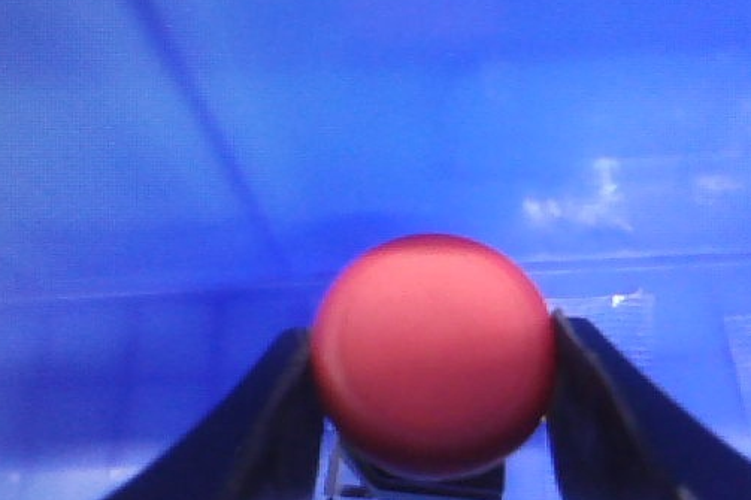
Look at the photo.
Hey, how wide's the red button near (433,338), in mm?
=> I'd estimate 34 mm.
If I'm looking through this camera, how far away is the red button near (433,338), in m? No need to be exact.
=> The depth is 0.10 m.
